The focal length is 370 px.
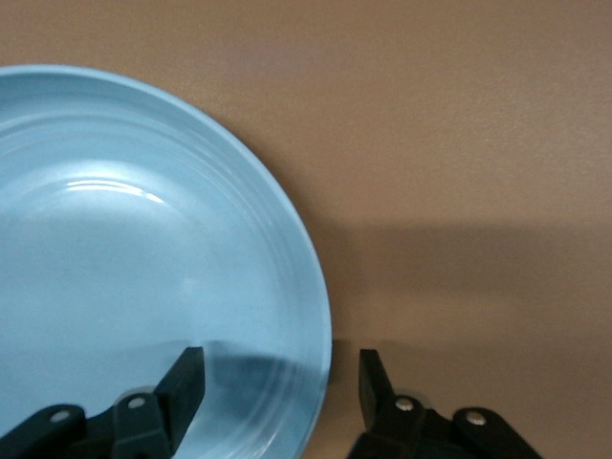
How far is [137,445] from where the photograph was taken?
0.289 ft

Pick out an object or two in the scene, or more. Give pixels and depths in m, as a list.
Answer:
- blue plate [123, 277]: 0.153 m

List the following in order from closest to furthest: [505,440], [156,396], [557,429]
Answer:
[505,440]
[156,396]
[557,429]

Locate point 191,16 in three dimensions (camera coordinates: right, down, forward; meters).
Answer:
(-0.046, -0.085, 0.146)

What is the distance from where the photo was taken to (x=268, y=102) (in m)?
0.149

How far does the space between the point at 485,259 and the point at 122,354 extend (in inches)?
6.27

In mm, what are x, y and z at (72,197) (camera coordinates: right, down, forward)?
(-97, -14, 150)

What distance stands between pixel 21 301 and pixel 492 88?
214 mm

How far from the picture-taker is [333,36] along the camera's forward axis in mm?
147

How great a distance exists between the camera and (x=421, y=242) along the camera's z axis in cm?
15.5

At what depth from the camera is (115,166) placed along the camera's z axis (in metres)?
0.148

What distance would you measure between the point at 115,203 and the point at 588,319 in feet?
0.679

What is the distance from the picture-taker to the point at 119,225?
15.1 cm

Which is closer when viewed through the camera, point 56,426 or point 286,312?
point 56,426

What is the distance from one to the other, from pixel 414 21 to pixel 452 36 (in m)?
0.017

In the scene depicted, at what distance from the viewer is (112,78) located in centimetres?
13.1

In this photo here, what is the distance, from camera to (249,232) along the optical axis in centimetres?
14.9

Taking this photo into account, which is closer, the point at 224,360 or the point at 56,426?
the point at 56,426
